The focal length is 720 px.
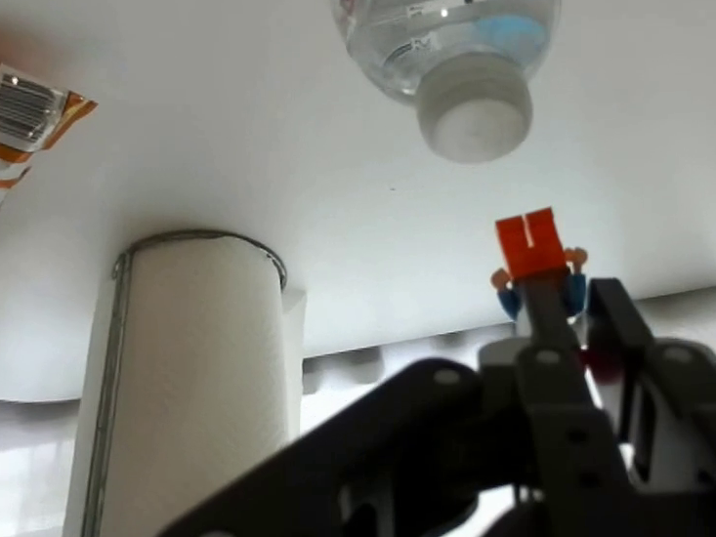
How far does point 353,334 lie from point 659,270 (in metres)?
0.299

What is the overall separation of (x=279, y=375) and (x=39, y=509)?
388 millimetres

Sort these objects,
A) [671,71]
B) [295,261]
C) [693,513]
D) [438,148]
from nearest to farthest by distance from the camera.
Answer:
1. [693,513]
2. [438,148]
3. [671,71]
4. [295,261]

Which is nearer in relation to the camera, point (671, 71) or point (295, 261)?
point (671, 71)

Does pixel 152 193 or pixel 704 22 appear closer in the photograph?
pixel 704 22

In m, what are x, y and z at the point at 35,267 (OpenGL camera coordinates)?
(-0.235, 0.002, -0.562)

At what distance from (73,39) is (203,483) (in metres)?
0.261

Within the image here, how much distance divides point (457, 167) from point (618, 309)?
0.361 meters

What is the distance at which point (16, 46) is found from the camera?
0.388 meters

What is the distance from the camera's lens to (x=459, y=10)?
172 millimetres

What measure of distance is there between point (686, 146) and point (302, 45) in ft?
0.940

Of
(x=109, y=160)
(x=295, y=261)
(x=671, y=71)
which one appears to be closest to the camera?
(x=671, y=71)

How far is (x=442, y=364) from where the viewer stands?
0.122 m

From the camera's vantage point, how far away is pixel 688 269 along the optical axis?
65.4 cm

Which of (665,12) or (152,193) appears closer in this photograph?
(665,12)

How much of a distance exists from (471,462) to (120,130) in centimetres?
37.7

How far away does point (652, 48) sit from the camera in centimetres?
40.9

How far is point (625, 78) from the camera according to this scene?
42.9cm

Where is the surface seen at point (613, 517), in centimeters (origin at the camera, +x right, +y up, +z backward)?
(2.9, -2.8, -7.8)

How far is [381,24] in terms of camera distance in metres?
0.179

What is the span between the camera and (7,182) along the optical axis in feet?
1.314

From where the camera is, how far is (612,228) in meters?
0.578

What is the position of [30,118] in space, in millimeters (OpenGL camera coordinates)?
(-165, 77, -387)
